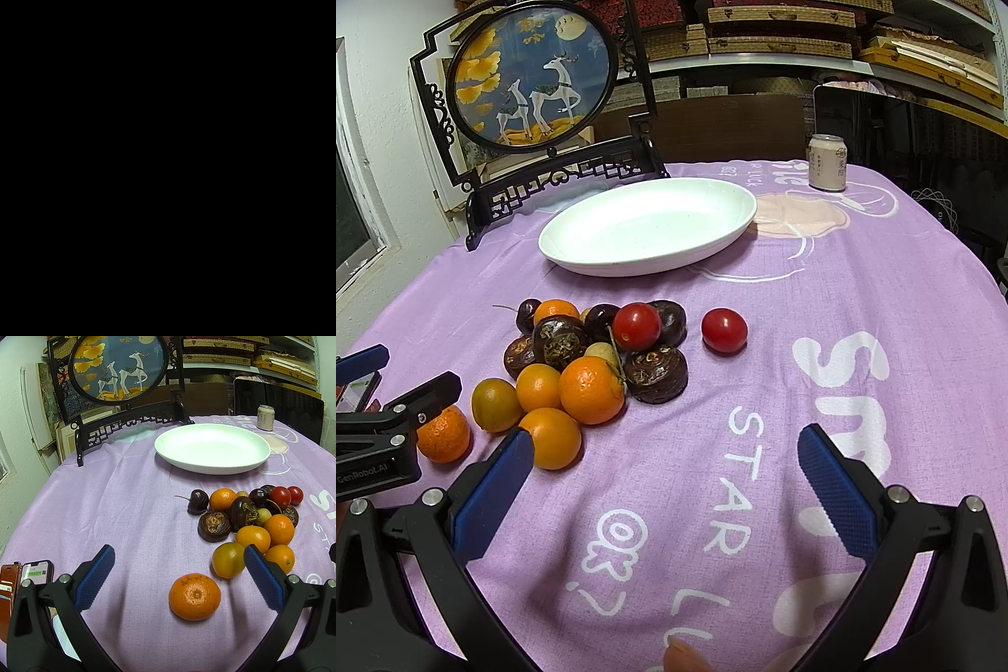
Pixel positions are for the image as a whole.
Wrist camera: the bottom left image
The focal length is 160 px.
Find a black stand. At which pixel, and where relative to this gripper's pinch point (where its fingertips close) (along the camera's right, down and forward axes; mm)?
(119, 370), offset (-159, -419, 193)

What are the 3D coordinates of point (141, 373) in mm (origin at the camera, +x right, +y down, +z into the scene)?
(-90, -396, 361)

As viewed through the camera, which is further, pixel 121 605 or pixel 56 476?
pixel 56 476

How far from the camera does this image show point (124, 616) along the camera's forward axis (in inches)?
5.02

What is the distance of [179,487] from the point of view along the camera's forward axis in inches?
10.33

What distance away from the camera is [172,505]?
0.769ft

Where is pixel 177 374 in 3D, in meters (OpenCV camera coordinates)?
(0.024, -0.436, 0.405)

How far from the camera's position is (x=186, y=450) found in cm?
35.1

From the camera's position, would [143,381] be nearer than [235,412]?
Yes

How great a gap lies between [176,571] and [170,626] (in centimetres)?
6.2

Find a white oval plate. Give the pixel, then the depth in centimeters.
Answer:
(212, 447), 35.0 centimeters

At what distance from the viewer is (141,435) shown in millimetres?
494

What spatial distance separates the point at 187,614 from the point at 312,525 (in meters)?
0.217

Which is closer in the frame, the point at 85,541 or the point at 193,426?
the point at 85,541

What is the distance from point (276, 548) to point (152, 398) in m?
1.226

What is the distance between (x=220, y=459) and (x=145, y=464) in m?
0.159

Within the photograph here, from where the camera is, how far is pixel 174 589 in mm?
121

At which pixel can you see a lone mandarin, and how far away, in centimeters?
(195,596), 11.1 centimeters

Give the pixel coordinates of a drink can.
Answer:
[265,418]

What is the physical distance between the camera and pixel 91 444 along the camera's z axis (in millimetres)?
451

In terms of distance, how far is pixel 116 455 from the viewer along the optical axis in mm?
390
